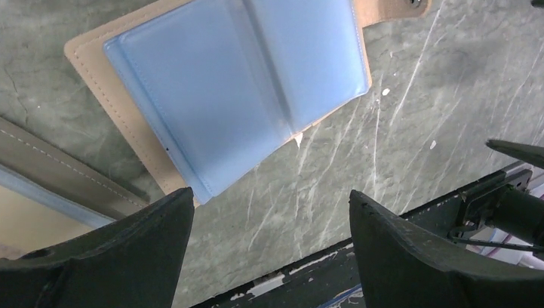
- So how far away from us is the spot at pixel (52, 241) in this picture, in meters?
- 0.149 meters, roughly.
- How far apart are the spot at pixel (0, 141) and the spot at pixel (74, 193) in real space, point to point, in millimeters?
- Just about 34 millimeters.
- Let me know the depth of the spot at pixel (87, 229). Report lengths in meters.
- That's 0.156 meters.
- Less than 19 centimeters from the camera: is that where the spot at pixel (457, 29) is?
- no
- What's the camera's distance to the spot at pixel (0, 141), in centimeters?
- About 12.9 centimeters.
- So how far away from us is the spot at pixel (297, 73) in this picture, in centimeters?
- I'd say 19.6 centimeters.
